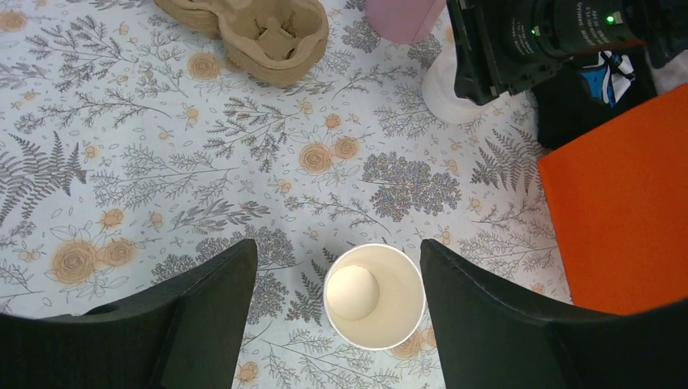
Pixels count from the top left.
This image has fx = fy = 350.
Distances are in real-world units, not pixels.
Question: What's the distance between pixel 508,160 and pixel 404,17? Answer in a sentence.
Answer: That's roughly 23.5 centimetres.

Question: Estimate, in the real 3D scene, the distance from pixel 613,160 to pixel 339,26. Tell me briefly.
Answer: Best guess: 37.4 centimetres.

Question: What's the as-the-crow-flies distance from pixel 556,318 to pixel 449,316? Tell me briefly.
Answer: Roughly 5.2 centimetres.

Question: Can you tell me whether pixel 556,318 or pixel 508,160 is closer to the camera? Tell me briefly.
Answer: pixel 556,318

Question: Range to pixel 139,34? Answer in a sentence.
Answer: I'd estimate 43.2 centimetres.

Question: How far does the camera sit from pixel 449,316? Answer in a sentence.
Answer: It's 11.0 centimetres away.

